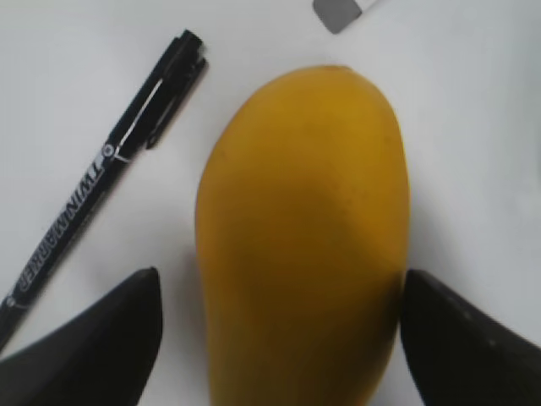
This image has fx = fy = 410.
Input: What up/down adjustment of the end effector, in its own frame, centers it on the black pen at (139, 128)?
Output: Up by 3.8 cm
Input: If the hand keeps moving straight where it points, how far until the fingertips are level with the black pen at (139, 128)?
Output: 4.9 cm
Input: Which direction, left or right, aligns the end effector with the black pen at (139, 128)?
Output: Left
